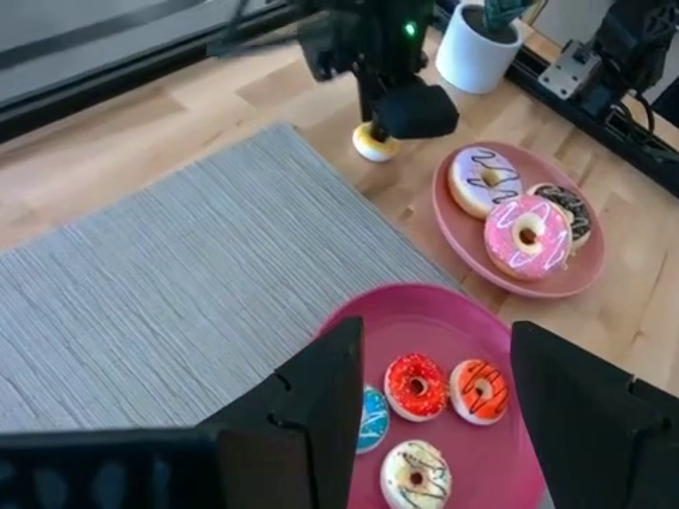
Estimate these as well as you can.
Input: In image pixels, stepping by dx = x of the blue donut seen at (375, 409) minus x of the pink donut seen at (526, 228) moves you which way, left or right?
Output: left
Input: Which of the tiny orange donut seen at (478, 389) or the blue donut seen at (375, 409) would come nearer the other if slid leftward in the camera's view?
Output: the tiny orange donut
